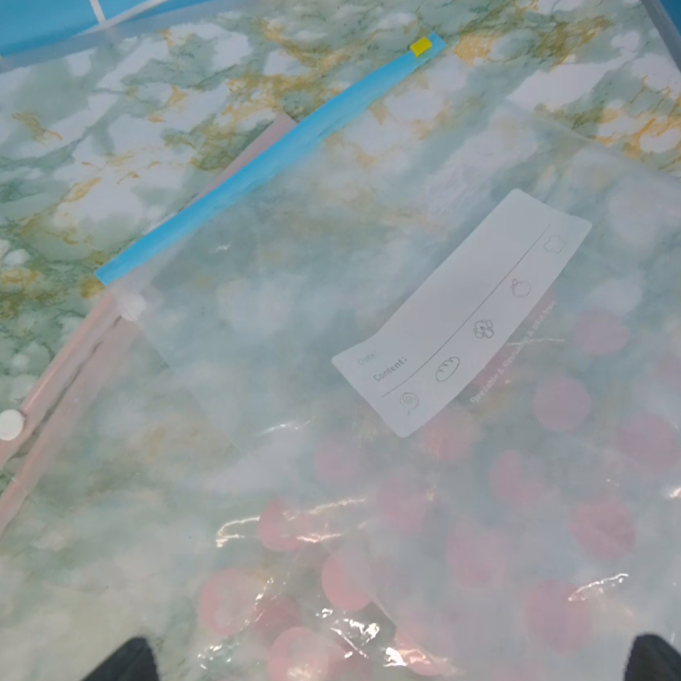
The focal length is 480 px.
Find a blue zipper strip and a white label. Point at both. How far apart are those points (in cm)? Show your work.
Blue zipper strip: pixel (261, 165), depth ~ 31.5 cm
White label: pixel (462, 310), depth ~ 28.7 cm
Offset across the image ~ 15.5 cm
Depth offset = 31.5 - 28.7 = 2.8 cm
Total distance = sqrt(offset across the image**2 + depth offset**2) = sqrt(15.5**2 + 2.8**2) = 15.8 cm
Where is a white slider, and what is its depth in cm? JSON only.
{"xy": [9, 425], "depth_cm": 27.1}
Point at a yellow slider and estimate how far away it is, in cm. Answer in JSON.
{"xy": [420, 44], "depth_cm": 34.1}
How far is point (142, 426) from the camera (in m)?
0.270
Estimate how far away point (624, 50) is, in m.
0.342
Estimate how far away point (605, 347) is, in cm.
28.0
